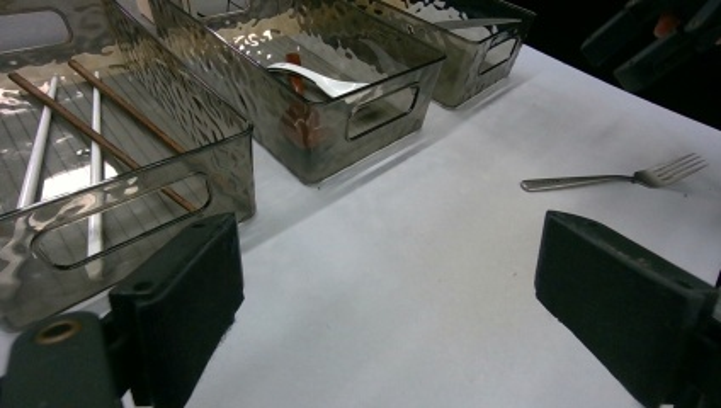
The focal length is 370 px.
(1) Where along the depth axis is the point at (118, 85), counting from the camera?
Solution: 34.7 centimeters
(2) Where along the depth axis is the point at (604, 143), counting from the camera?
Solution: 40.4 centimeters
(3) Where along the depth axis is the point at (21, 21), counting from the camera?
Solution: 31.3 centimeters
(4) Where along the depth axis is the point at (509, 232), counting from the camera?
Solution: 29.3 centimeters
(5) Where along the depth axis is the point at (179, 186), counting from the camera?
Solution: 27.4 centimeters
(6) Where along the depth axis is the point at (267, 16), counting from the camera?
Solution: 45.6 centimeters
